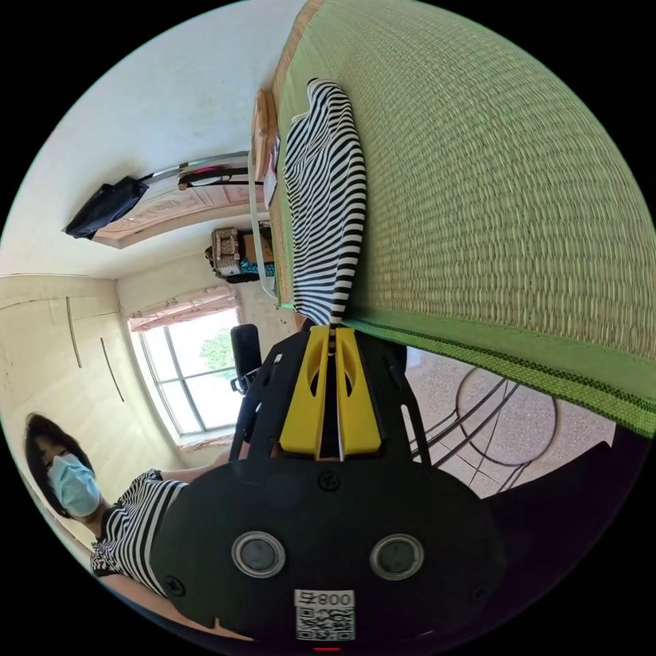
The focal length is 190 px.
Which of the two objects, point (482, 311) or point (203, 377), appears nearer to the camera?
point (482, 311)

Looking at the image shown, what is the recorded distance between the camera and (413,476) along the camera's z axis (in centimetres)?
4.4

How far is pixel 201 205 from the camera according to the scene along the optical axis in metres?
1.584

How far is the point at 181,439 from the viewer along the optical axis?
10.703 feet

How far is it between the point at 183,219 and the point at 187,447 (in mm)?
4471

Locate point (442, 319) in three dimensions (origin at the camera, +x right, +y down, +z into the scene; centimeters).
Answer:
(8.7, -1.0, 13.4)

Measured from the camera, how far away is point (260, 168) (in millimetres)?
781

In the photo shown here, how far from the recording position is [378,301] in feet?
0.697

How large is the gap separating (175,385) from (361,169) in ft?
15.323

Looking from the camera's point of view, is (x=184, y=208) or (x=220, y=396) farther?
(x=220, y=396)

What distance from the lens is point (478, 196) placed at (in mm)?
81

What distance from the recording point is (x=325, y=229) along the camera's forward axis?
0.303m

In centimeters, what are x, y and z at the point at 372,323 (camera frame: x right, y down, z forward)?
(5.0, -1.1, 22.6)

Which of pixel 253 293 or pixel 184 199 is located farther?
pixel 253 293

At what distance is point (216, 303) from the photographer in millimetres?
3021

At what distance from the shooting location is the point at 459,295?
115mm

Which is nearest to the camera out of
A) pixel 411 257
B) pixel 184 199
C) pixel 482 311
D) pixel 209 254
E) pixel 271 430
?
pixel 271 430

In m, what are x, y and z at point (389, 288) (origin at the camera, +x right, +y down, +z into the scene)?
(0.061, -0.046, 0.191)

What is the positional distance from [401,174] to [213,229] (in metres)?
2.925

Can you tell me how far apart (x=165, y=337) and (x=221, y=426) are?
2248mm

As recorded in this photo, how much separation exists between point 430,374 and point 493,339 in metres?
0.998

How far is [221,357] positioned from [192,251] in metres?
2.039

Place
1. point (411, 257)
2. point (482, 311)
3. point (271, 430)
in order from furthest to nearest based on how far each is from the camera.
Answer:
point (411, 257), point (482, 311), point (271, 430)
